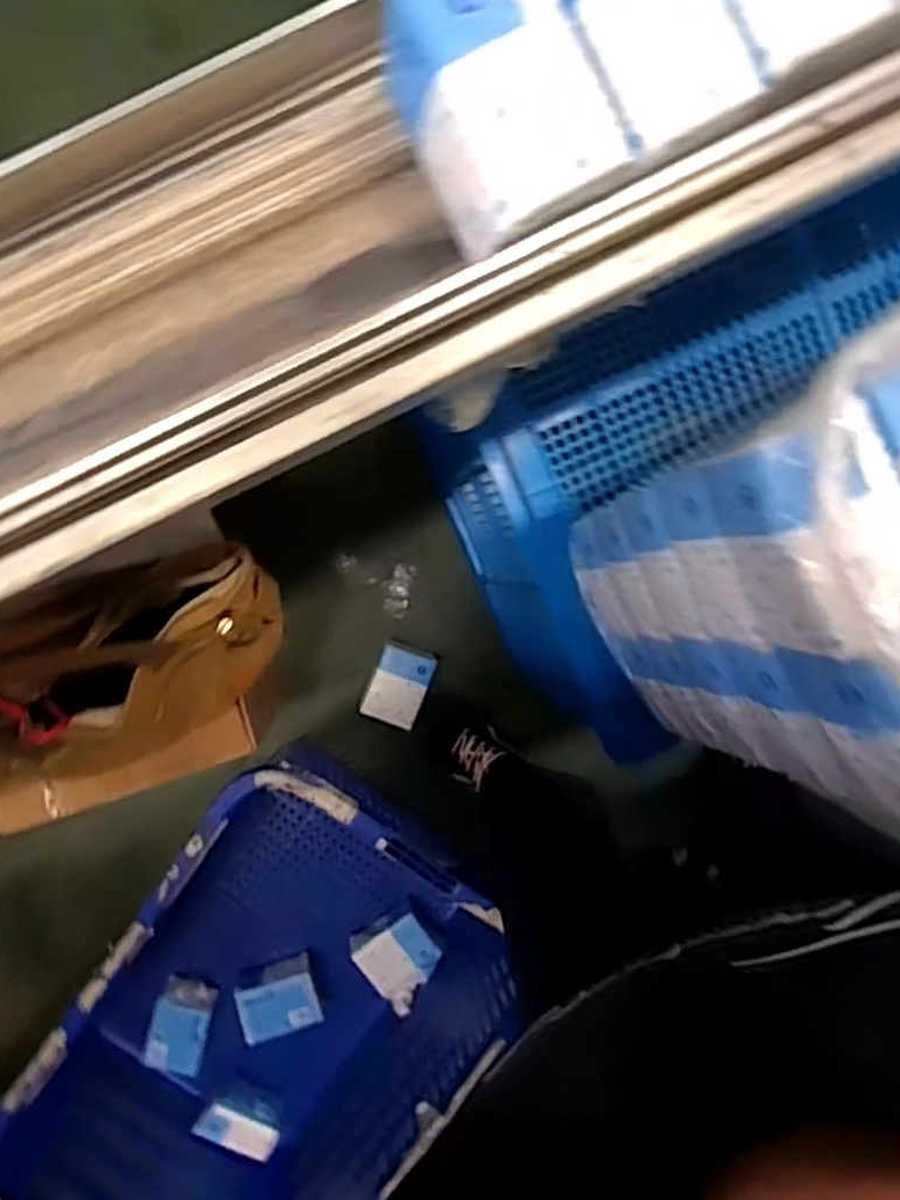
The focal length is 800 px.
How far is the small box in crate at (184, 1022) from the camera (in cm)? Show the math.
Opposite edges: (192, 978), (168, 1075)
Real span ≈ 15.9 cm
Span in the image = sqrt((192 - 168)^2 + (1075 - 978)^2) = 100 px
Depth = focal length * real span / span in the image = 800 * 15.9 / 100 = 127.2 cm
